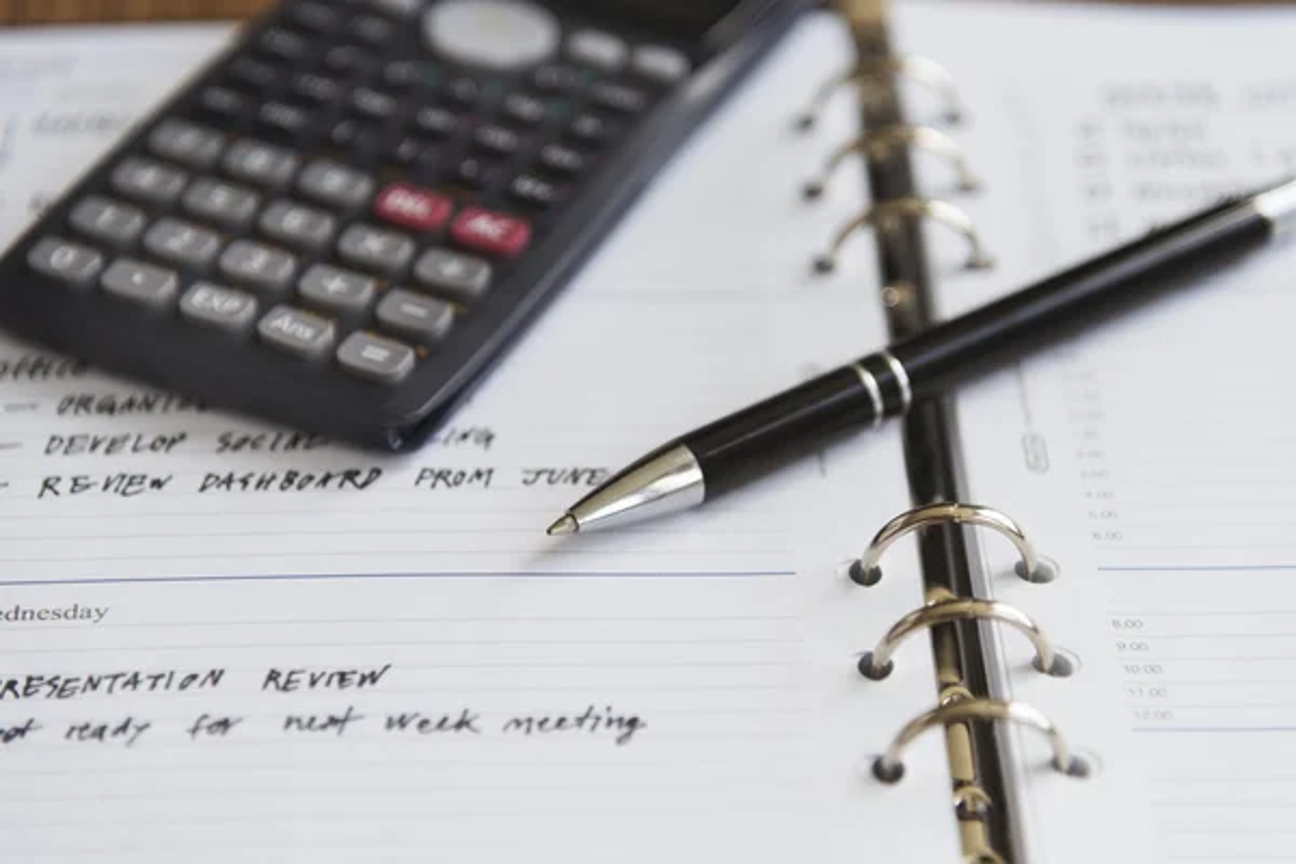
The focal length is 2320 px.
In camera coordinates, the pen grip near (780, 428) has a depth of 29.4 cm.
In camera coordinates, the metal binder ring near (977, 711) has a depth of 26.7 cm.
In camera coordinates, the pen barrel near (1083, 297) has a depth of 31.0 cm.
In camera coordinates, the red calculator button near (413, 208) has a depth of 32.0 cm.
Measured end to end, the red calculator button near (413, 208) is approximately 1.1 cm.
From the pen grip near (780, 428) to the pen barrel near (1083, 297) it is 4.8 cm.
